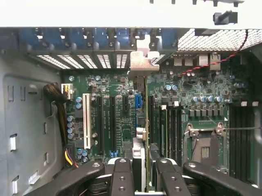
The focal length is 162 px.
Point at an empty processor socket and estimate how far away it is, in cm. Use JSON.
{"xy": [204, 148], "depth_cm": 27.4}
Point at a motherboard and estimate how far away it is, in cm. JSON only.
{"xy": [118, 110], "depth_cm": 26.4}
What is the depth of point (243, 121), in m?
0.279
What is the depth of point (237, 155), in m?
0.279
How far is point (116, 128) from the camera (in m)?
0.264
